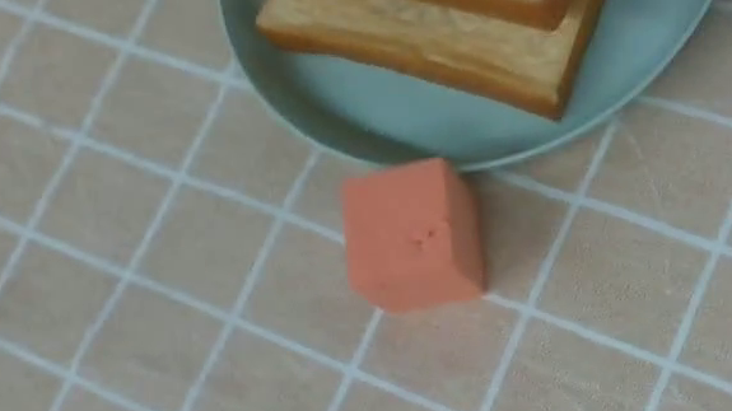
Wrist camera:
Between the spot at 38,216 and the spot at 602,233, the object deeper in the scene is the spot at 38,216.
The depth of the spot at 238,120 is 43 centimetres.
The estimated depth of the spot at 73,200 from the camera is 44 centimetres.
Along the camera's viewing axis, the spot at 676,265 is 35 centimetres out.
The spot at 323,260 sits 40 centimetres from the camera.
